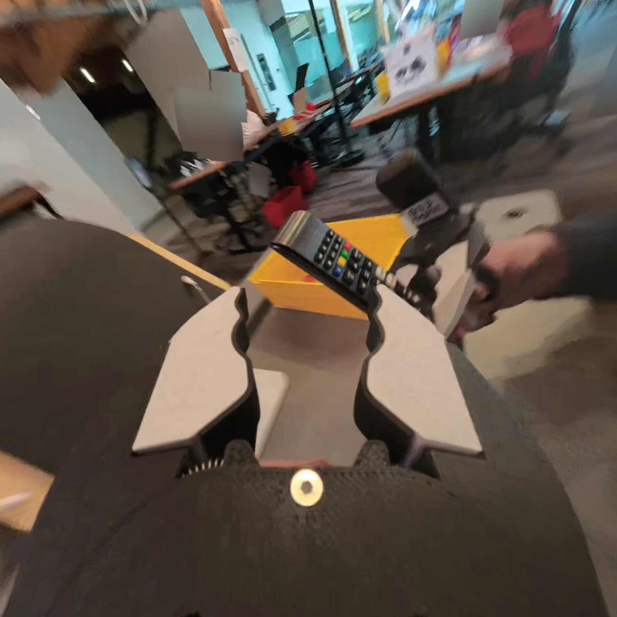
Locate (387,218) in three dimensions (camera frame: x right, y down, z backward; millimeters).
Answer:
(163, -187, -536)

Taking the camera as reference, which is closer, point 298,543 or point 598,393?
point 298,543

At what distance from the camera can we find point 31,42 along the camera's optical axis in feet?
13.72

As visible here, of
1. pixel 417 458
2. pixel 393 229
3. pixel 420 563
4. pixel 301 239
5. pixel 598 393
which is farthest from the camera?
pixel 393 229

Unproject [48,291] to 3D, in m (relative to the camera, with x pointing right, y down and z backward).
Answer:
(-0.349, -0.022, -0.348)

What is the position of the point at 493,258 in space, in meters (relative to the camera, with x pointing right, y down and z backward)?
(0.178, -0.048, -0.250)

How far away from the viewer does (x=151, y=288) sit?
0.39m

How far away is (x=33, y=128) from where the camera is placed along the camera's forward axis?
3310 millimetres

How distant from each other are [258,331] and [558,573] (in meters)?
0.60

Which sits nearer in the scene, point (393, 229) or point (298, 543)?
point (298, 543)

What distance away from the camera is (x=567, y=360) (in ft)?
1.04

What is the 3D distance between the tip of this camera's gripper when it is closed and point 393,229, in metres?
0.47

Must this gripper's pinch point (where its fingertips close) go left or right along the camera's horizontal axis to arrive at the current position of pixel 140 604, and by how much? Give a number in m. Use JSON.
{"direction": "left", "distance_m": 0.024}

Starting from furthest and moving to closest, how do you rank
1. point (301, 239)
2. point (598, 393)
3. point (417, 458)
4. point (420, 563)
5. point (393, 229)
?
point (393, 229) > point (598, 393) > point (301, 239) > point (417, 458) > point (420, 563)

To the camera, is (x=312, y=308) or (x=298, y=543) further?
(x=312, y=308)

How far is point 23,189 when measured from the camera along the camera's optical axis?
1171mm

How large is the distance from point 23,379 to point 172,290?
18.6cm

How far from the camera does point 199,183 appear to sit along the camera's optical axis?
8.321ft

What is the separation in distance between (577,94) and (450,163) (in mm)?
1249

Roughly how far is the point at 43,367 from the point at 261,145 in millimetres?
2811

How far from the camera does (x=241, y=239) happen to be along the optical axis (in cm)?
271.4

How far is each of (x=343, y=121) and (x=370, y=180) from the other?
1.23 metres

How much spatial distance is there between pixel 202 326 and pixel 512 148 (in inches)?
116.43

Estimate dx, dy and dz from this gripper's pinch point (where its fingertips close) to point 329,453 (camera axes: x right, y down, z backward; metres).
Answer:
(0.029, 0.210, -0.214)

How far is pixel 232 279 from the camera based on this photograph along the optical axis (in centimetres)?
255.4

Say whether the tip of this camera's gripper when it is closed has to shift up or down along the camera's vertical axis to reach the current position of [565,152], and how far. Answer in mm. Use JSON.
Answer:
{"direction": "up", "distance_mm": 1078}

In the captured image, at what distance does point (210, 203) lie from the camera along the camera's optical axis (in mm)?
2734
